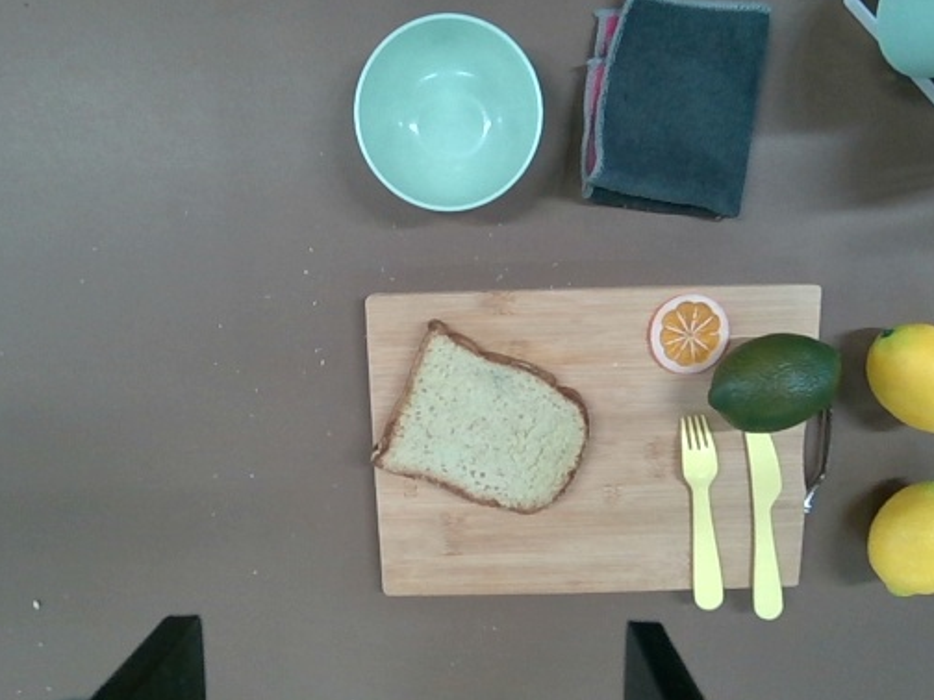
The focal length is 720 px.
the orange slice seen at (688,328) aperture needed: 5.7 cm
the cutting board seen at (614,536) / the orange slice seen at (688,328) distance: 17.1 cm
